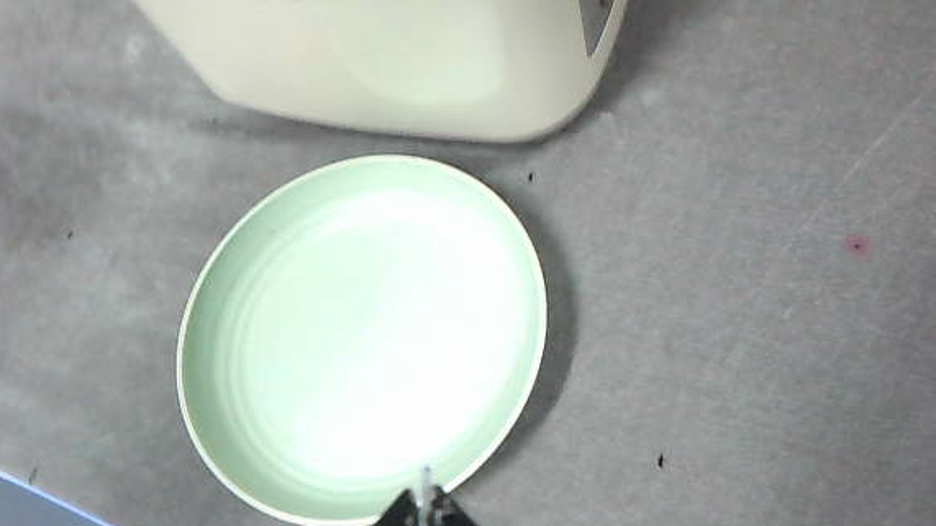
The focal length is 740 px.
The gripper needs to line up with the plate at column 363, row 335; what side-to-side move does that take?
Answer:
Estimate: 3.2 cm to the left.
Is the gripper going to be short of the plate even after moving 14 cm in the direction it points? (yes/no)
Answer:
yes
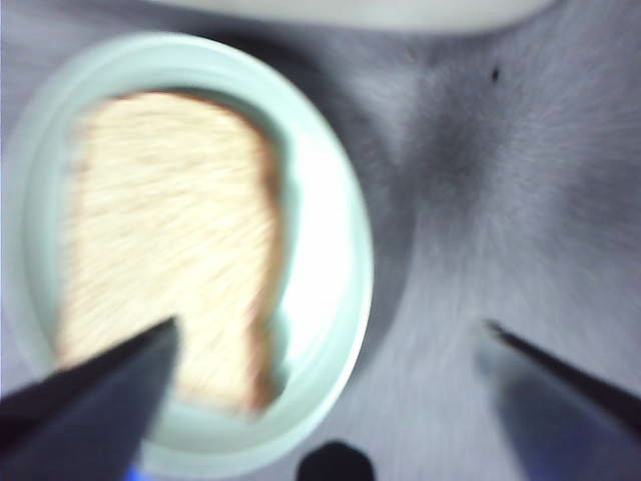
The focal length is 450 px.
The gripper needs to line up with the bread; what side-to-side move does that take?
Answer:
Estimate: 6.8 cm to the left.
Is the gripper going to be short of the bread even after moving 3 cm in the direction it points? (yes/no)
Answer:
yes
